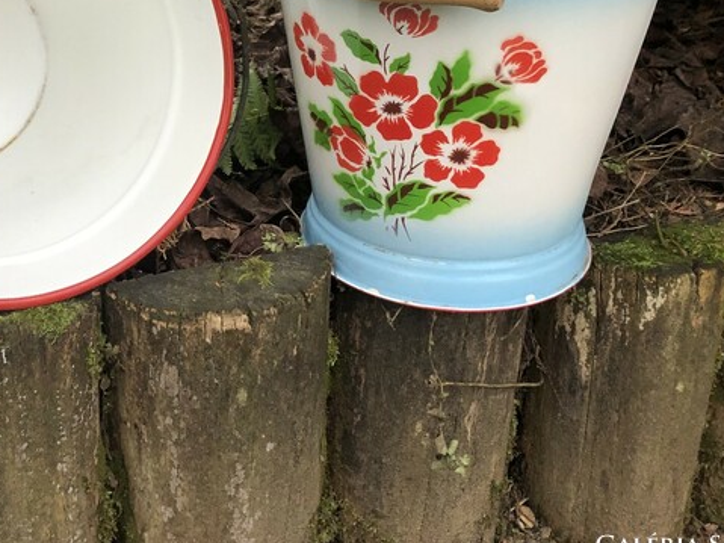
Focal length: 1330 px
The light blue enamel bucket at [467, 38] and the wooden log at [628, 384]: which is further from the camera? Use a full sentence. Of the light blue enamel bucket at [467, 38] and the wooden log at [628, 384], the camera is farther from the wooden log.
Are the camera and the spot at [79, 294] separated by more than 2000 mm? True or false? false
Camera distance of the spot at [170, 387]? Use a full sentence. Measured from the camera, the spot at [170, 387] is 817 mm away.
I want to know how far the spot at [71, 335] is from the camera. Use a full sentence. The spot at [71, 335] has a depth from the camera of 799 mm.
